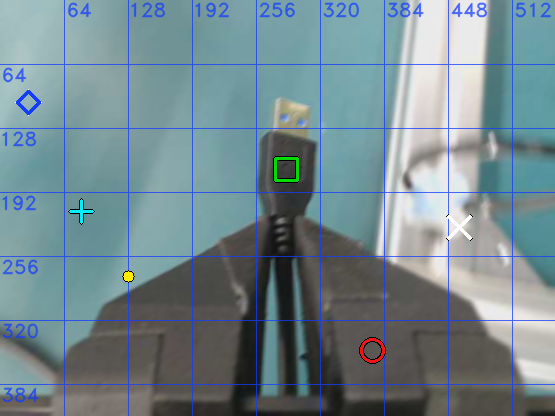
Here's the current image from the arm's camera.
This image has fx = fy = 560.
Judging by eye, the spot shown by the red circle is 6 centimetres from the camera.
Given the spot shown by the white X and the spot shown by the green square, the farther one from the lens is the spot shown by the white X.
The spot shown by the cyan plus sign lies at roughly 22 centimetres from the camera.
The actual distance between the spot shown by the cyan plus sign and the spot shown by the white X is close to 14 centimetres.
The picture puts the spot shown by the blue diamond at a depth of 24 centimetres.
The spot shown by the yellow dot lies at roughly 21 centimetres from the camera.
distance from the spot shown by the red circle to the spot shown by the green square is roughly 9 centimetres
